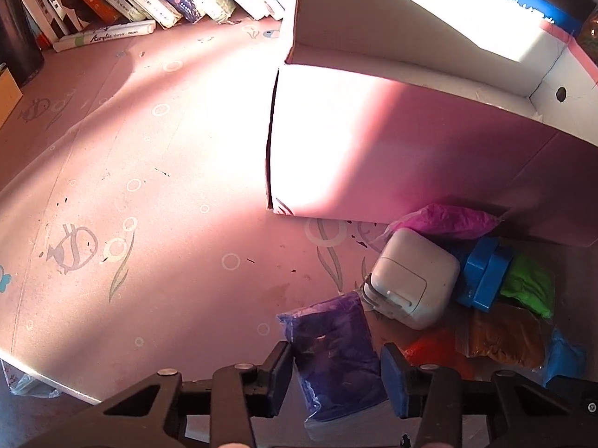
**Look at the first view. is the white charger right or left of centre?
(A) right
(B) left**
A

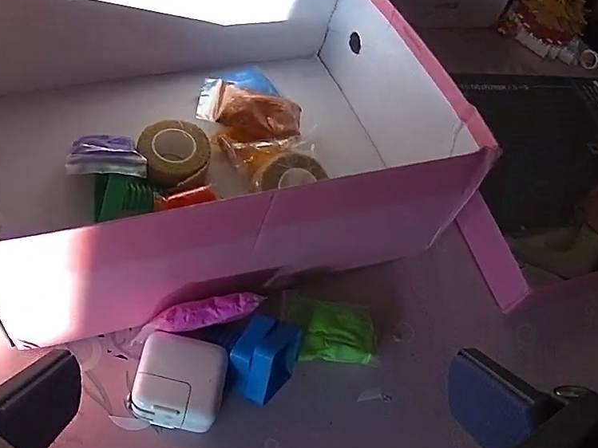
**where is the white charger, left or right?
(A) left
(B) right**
A

